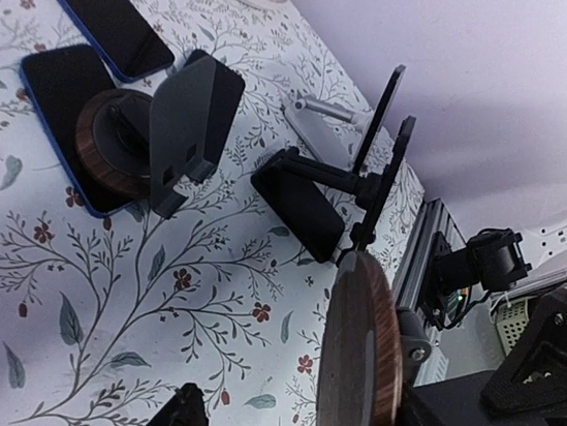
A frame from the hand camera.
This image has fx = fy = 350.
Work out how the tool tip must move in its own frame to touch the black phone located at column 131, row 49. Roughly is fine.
Left 15 cm, up 11 cm, forward 25 cm.
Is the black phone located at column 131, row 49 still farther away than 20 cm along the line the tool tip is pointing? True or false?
True.
